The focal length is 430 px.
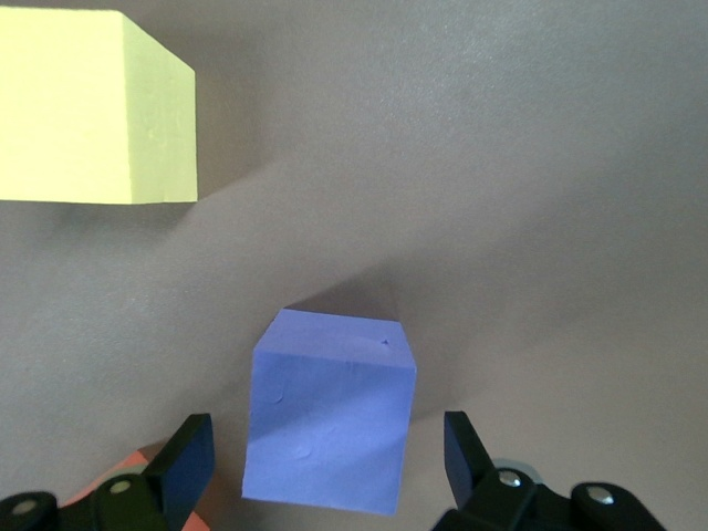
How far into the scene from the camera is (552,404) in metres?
0.22

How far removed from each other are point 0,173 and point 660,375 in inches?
11.66

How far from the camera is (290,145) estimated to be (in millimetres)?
200

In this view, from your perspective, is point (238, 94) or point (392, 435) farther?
point (238, 94)

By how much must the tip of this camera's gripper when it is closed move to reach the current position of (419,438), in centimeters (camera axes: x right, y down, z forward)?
(4.4, 3.0, 5.9)

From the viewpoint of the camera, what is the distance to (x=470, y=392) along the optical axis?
0.22 metres

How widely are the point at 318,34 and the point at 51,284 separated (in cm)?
17.6

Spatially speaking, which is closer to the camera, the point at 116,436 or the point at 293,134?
the point at 293,134

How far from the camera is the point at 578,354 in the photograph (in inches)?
8.43

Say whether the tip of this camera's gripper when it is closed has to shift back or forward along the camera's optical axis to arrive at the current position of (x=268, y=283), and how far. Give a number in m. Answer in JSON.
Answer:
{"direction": "forward", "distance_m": 0.046}

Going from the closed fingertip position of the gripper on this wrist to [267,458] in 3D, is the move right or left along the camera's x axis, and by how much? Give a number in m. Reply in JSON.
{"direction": "left", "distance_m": 0.023}

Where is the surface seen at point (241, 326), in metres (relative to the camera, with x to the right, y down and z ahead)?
(-0.057, 0.030, 0.213)

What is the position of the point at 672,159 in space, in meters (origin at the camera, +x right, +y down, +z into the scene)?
(0.148, -0.051, 0.199)

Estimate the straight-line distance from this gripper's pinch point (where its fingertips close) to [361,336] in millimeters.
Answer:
39

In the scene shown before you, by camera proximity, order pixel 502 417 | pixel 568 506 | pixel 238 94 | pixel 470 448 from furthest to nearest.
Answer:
pixel 502 417 → pixel 238 94 → pixel 470 448 → pixel 568 506

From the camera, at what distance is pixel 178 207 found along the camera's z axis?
0.669 feet

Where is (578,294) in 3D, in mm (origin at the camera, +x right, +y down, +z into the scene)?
(109, 13, 209)

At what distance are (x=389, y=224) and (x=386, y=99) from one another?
0.188 ft

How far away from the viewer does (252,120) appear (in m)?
0.20

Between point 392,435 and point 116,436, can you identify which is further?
point 116,436

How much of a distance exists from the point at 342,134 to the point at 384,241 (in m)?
0.05

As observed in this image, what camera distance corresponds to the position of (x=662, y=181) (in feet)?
0.66

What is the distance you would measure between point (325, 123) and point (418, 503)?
202mm

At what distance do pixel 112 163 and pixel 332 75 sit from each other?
10.3cm

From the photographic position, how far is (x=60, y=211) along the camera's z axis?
204 mm

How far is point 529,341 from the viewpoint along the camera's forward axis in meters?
0.21

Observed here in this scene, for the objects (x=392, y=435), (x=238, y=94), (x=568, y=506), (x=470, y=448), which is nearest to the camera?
(x=568, y=506)
